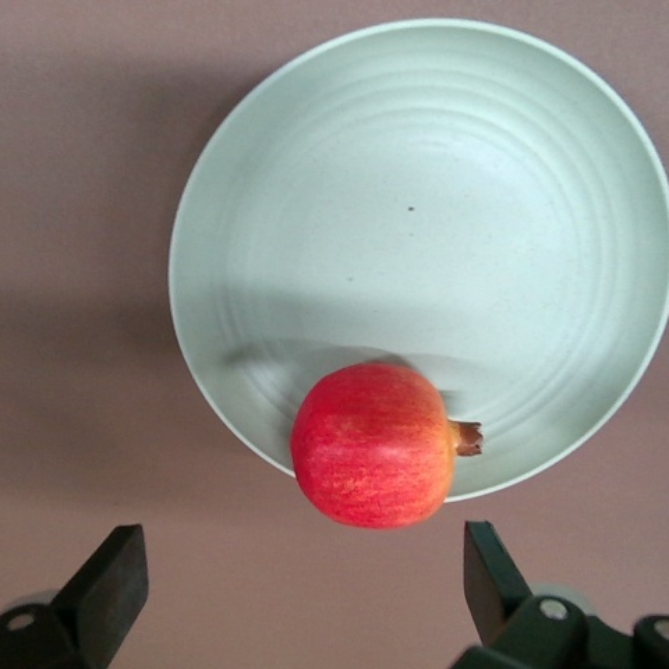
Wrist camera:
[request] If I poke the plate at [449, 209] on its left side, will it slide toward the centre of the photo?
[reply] no
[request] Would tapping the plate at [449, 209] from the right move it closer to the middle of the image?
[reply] yes
